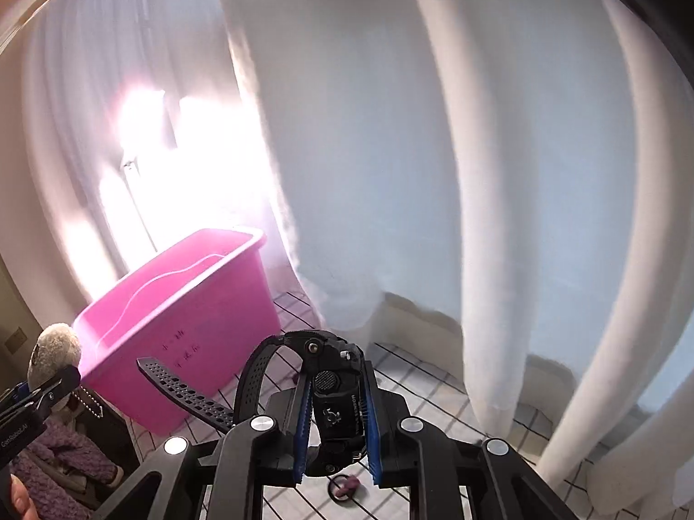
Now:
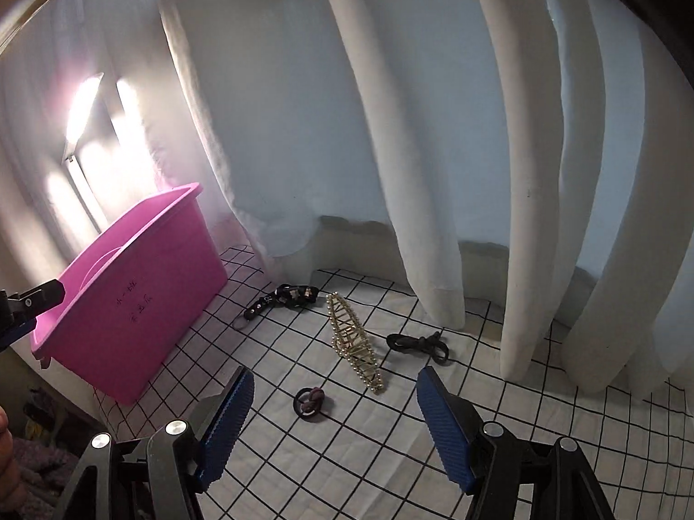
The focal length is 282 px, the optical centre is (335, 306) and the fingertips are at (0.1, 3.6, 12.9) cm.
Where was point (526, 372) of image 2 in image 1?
[552, 490]
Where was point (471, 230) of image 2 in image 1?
[542, 347]
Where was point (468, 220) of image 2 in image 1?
[543, 337]
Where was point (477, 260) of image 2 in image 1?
[537, 373]
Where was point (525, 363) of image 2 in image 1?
[557, 481]
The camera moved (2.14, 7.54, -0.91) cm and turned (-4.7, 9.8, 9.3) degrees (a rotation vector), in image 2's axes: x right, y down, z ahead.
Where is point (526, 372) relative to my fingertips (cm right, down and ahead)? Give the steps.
In image 1: (552, 490)
Lens distortion: too large to triangulate
Depth by eye ~ 25.6 cm
Right of the camera ~ 21.4 cm
Down from the camera ~ 7.5 cm
Offset = (right, down, depth) - fingertips = (21.4, 7.5, 25.6) - (0.1, 3.6, 12.9) = (21.3, 3.9, 12.7) cm
Between the fingers? no
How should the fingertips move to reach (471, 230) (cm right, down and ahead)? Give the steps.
In image 1: (542, 347)
Lens distortion: too large to triangulate
Depth by eye ~ 28.8 cm
Right of the camera ~ 15.6 cm
Down from the camera ~ -8.7 cm
Offset = (right, down, depth) - fingertips = (15.6, -8.7, 28.8) - (0.1, 3.6, 12.9) = (15.5, -12.3, 15.9) cm
Between the fingers? no
